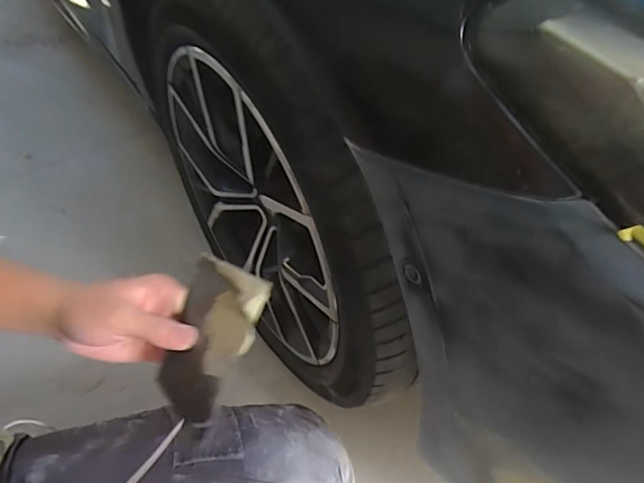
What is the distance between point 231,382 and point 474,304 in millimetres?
645

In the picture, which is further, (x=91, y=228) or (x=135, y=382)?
(x=91, y=228)

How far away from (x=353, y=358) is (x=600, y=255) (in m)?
0.358

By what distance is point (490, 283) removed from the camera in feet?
1.094

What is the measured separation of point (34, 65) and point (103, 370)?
1.230 m

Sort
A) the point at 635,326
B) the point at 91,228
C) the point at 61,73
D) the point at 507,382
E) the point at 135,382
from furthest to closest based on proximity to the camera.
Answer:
the point at 61,73 → the point at 91,228 → the point at 135,382 → the point at 507,382 → the point at 635,326

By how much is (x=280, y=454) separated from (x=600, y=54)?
0.492 meters

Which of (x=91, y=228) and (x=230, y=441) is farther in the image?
(x=91, y=228)

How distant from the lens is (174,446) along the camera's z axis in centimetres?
51.7

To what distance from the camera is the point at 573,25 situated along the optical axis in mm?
278

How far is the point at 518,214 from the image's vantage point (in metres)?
0.308

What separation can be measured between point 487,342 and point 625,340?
0.295 ft

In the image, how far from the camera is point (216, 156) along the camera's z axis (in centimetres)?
77.7

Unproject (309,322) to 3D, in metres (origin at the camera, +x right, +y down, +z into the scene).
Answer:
(-0.018, 0.114, 0.711)

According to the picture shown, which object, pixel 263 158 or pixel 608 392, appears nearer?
pixel 608 392

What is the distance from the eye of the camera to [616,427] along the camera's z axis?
32.3cm

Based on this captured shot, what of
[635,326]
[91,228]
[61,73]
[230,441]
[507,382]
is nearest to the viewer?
[635,326]

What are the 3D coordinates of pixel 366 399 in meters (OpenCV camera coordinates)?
(0.055, 0.198, 0.637)

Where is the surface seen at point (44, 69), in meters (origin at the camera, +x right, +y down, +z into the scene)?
(-0.895, -0.556, 1.635)

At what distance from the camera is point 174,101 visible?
2.604 ft

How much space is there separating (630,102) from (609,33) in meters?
0.052

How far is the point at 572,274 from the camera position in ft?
0.987

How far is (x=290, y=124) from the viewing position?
487mm
